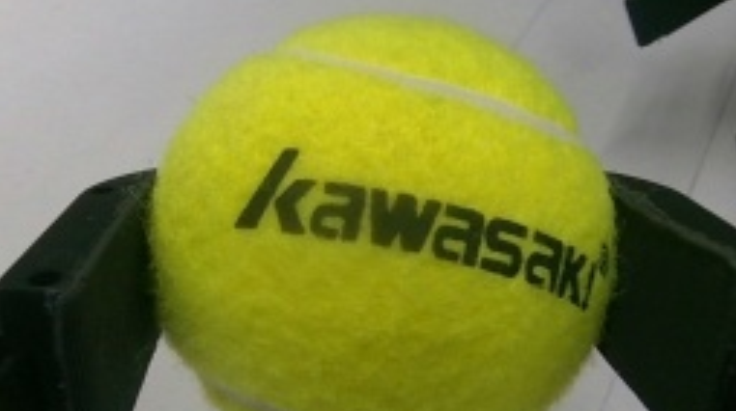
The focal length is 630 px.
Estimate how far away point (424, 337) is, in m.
0.062
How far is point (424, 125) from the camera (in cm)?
6.3
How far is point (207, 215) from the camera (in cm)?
6.6
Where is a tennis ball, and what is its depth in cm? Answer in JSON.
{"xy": [381, 212], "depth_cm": 6.0}
